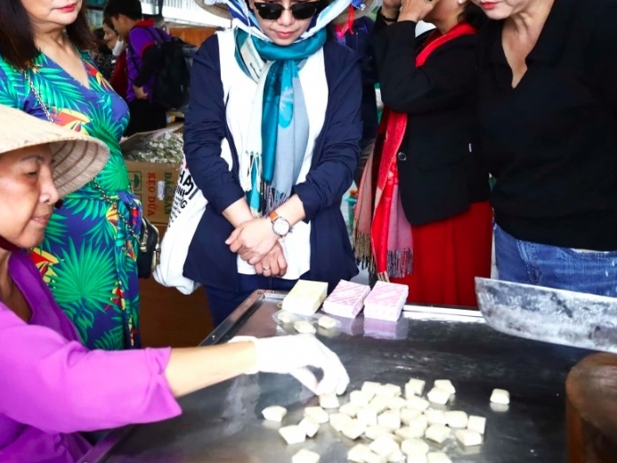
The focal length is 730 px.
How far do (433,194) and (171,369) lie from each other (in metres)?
1.13

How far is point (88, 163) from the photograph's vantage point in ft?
4.97

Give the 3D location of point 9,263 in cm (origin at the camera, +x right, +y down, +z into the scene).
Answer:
(-57, 6, 137)

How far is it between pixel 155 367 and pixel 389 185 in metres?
1.17

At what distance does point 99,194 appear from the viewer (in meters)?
1.74

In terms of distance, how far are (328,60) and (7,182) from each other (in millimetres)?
926

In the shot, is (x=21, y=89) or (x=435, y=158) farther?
(x=435, y=158)

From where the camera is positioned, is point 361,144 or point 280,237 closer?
point 280,237

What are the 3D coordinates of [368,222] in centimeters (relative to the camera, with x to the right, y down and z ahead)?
(18, -3, 227)

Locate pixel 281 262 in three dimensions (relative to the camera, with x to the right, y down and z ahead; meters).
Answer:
(-0.06, 0.07, 1.77)

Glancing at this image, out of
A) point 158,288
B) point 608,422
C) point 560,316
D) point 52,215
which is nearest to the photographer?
point 608,422

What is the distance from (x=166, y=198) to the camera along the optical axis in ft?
11.2

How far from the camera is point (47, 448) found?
3.88ft

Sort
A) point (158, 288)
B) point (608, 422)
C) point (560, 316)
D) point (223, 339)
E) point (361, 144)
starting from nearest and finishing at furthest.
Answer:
point (608, 422) → point (560, 316) → point (223, 339) → point (361, 144) → point (158, 288)

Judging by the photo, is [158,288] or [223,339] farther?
[158,288]

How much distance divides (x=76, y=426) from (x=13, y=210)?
0.40m

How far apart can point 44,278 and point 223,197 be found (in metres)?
0.46

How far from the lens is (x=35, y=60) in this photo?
66.0 inches

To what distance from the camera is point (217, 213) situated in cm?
182

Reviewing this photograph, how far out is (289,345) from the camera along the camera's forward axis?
1.17 m

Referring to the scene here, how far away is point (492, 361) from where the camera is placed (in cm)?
135

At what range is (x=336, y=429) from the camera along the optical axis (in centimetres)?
112

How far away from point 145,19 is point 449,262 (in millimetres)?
3994
